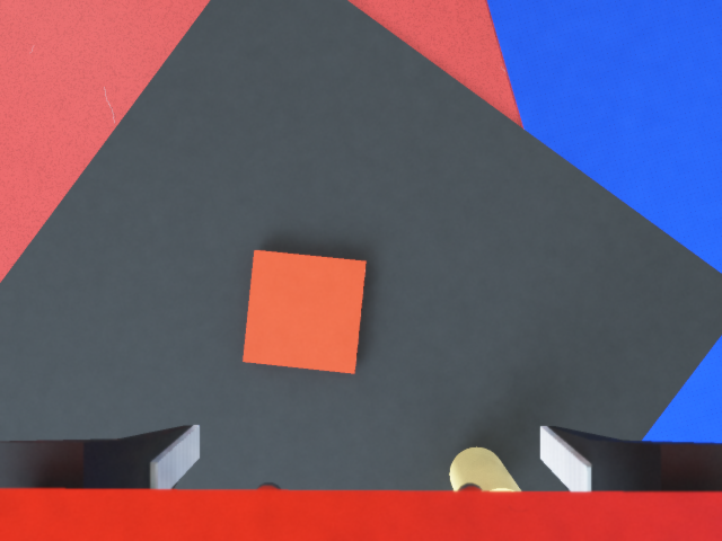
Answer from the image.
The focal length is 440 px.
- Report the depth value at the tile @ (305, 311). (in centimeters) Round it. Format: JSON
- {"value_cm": 27}
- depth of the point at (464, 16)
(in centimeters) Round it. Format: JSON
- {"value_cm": 28}
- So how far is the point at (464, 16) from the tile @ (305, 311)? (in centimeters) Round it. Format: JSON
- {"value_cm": 21}
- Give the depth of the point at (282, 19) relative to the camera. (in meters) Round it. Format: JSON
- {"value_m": 0.28}
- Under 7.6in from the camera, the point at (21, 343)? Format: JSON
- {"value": false}
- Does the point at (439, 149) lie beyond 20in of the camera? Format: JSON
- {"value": false}
